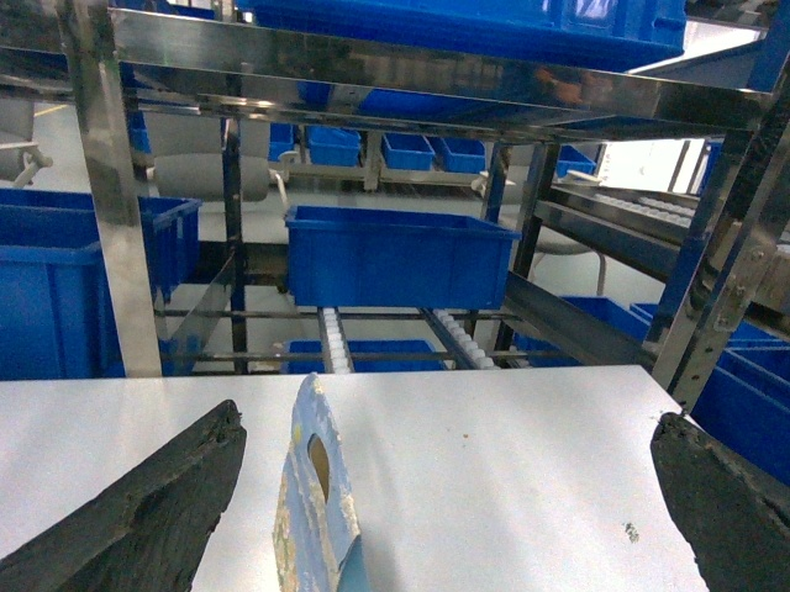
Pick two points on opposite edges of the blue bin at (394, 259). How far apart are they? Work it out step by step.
Actual size ≈ 44.7 cm
Edge pixels: (289, 255), (507, 264)
Size in pixels = √((507 − 289)² + (264 − 255)²) = 218 px
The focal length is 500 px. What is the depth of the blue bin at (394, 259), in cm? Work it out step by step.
Depth = focal length × actual size ÷ size in pixels = 500 × 44.7 ÷ 218 = 102.5 cm
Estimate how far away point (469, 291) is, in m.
1.049
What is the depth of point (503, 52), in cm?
47.2
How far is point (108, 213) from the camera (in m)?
0.447
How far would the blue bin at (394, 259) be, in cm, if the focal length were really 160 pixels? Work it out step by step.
Depth = focal length × actual size ÷ size in pixels = 160 × 44.7 ÷ 218 = 32.8 cm
